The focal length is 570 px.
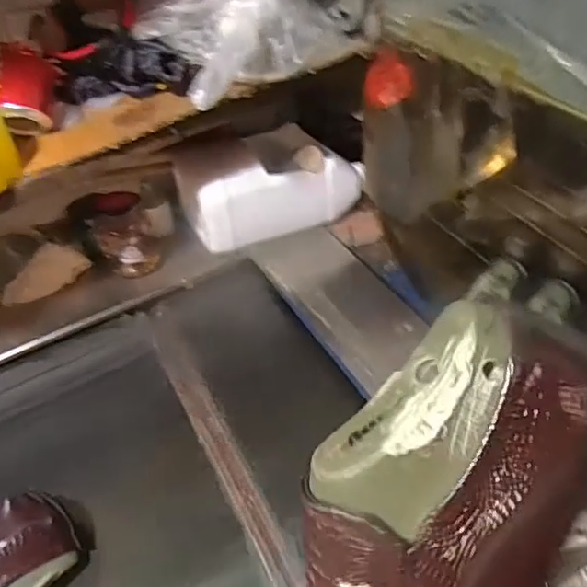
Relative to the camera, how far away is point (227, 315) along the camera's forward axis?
862 mm

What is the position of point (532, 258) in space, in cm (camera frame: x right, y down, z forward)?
(33.0, -4.9, 77.9)

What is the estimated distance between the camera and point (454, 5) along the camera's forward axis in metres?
0.617

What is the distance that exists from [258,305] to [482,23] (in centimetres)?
47.9

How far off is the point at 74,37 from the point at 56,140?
16.1cm

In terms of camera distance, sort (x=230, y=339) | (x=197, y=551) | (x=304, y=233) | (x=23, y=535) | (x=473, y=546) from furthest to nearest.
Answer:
1. (x=304, y=233)
2. (x=230, y=339)
3. (x=197, y=551)
4. (x=23, y=535)
5. (x=473, y=546)

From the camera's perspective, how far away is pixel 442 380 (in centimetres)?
24.1

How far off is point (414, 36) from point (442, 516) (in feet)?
2.001

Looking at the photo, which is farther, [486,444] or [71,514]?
[71,514]

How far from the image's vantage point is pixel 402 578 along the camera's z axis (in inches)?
9.20

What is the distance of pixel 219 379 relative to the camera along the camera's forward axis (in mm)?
846

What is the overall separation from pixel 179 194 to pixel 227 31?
1.122ft

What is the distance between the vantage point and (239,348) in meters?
0.857

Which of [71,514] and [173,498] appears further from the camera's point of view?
[173,498]

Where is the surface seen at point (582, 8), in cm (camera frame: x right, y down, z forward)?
(24.9, -24.5, 48.4)

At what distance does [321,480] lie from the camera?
0.804 feet

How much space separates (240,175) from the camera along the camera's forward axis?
84.1 centimetres

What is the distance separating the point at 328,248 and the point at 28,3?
1.776 ft

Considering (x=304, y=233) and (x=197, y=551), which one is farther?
(x=304, y=233)

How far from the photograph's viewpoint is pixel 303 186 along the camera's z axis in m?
0.889

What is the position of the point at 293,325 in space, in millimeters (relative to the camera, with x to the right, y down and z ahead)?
(-1, 48, 859)

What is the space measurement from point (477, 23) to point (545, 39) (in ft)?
0.306

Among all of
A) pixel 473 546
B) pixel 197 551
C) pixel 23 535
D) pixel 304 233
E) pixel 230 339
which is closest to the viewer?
pixel 473 546
